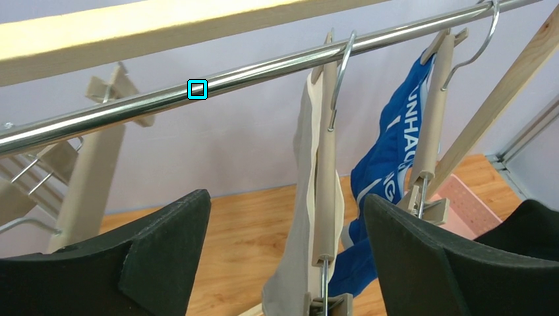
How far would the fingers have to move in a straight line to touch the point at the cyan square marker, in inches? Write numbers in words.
three inches
